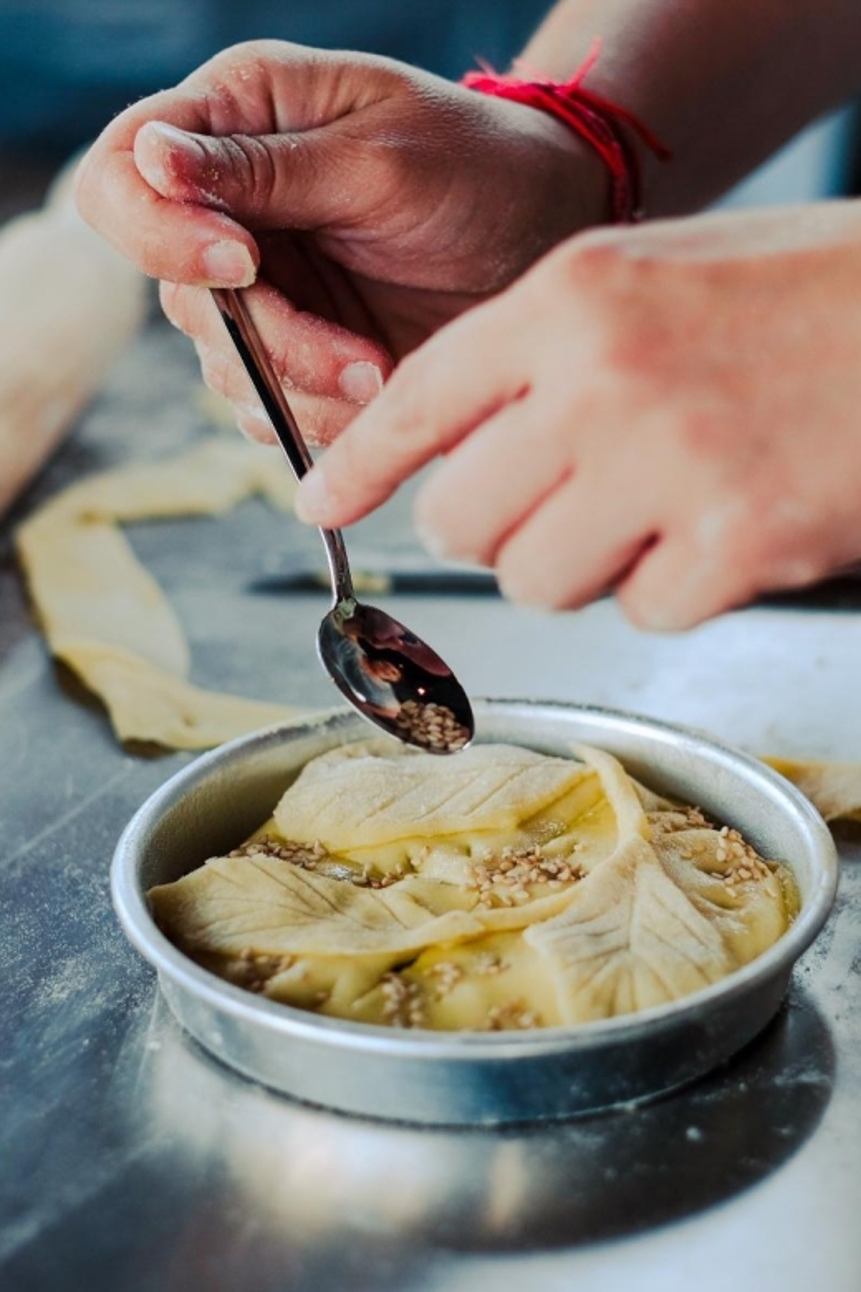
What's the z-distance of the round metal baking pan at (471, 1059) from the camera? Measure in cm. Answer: 38.7
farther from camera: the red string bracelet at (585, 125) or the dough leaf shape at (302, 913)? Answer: red string bracelet
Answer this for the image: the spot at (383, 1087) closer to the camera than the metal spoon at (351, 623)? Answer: yep
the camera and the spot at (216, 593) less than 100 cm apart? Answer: yep
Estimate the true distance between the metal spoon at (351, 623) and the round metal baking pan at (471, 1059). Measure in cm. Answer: 14.1
